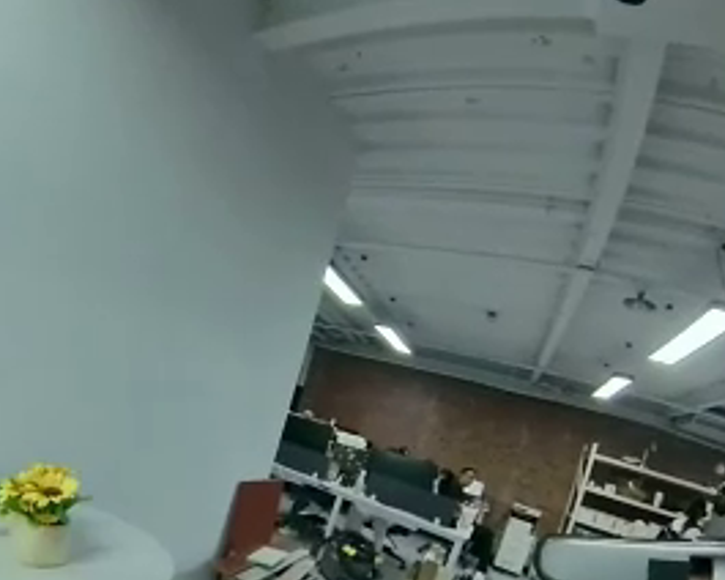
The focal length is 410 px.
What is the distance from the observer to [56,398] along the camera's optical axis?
80.7cm

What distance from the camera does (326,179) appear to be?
208.9 centimetres

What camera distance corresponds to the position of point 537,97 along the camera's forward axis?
1.787 meters

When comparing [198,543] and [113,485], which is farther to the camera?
[198,543]

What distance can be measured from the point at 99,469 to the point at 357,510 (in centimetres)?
352.3

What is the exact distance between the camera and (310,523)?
3.766 meters

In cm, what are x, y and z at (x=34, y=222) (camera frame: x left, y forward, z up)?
(71.3, 75.3, 19.4)

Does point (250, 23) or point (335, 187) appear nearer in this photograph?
point (250, 23)

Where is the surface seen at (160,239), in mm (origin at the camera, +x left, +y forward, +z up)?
(578, 1125, 171)

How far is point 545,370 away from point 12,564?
20.137 ft

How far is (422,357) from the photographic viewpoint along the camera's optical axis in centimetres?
582.1

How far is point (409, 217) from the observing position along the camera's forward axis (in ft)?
10.236

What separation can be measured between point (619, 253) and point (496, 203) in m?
0.856

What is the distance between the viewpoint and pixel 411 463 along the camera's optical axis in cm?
353.3

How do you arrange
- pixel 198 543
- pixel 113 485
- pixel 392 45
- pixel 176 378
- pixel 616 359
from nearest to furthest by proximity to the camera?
pixel 113 485, pixel 176 378, pixel 198 543, pixel 392 45, pixel 616 359

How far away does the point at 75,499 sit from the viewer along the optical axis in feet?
1.729

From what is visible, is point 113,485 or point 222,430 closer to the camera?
point 113,485

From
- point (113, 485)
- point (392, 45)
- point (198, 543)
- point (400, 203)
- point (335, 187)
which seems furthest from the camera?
point (400, 203)

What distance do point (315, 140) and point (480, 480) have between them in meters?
4.993

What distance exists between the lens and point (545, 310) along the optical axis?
13.499 ft

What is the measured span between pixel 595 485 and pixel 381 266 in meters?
4.167

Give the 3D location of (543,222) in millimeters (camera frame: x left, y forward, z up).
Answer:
(-1130, 2673, 441)

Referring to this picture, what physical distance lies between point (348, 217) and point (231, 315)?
6.624ft
